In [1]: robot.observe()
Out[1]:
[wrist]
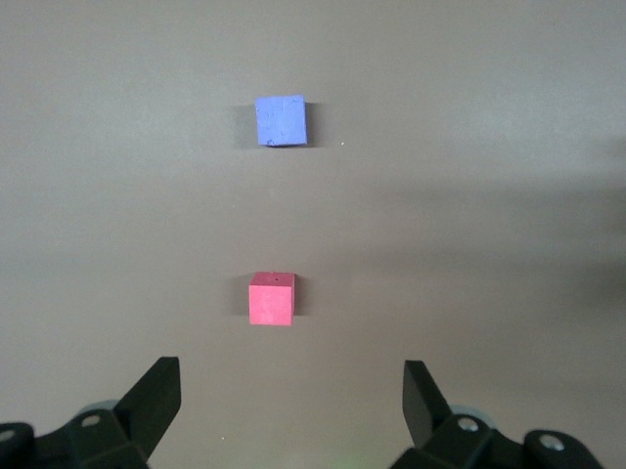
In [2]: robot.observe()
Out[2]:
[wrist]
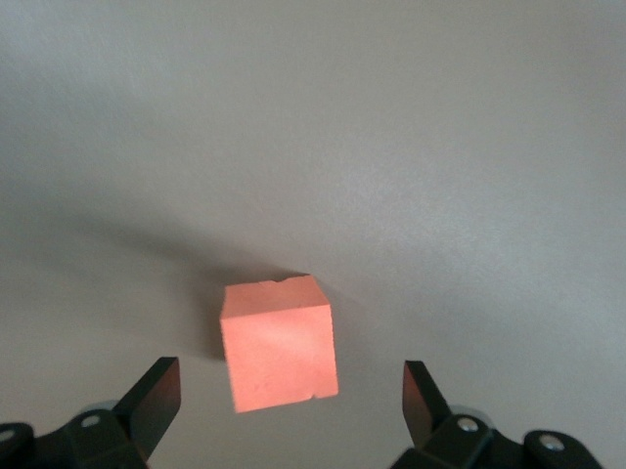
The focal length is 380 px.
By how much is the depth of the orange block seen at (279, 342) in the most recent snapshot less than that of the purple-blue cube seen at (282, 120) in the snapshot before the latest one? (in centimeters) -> 27.0
